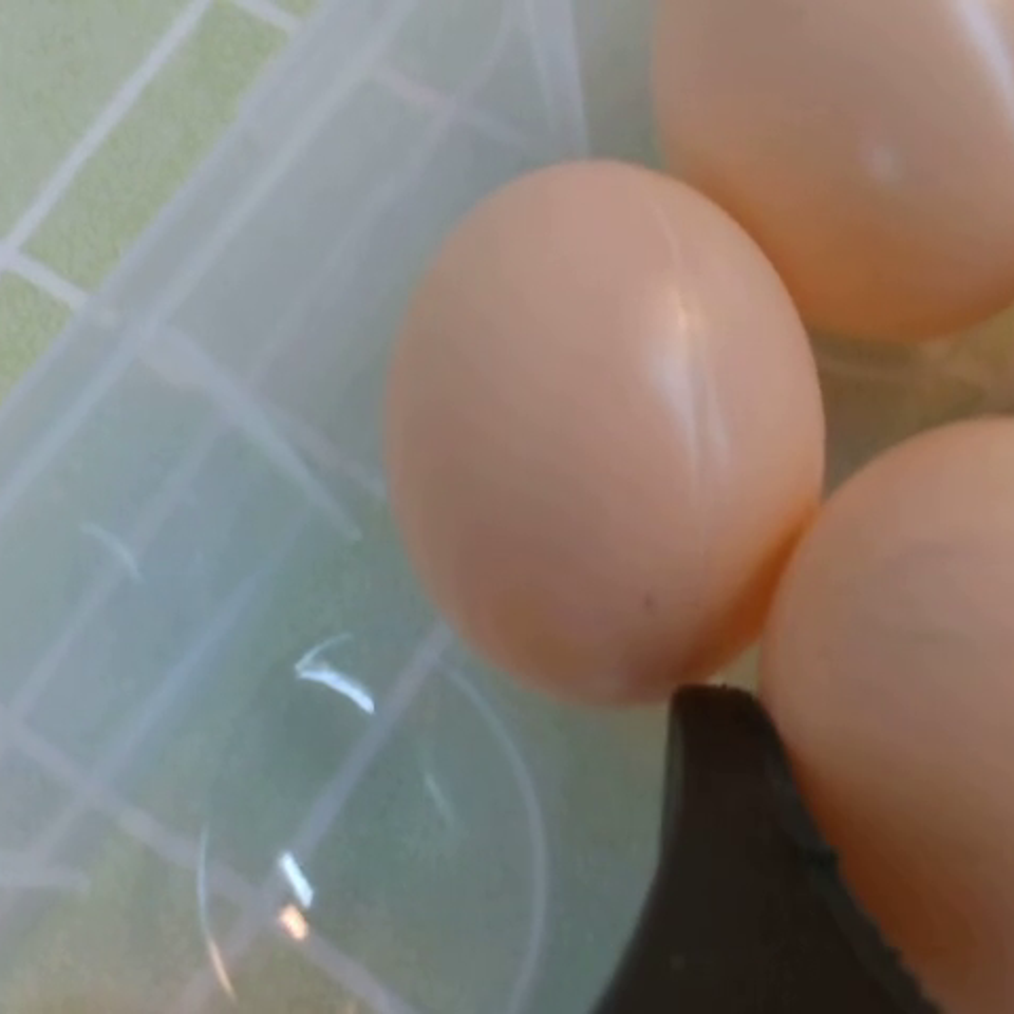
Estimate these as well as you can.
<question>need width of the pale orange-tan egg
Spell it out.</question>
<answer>forty-one millimetres</answer>
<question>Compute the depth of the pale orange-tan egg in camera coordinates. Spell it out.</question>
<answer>one hundred seven millimetres</answer>
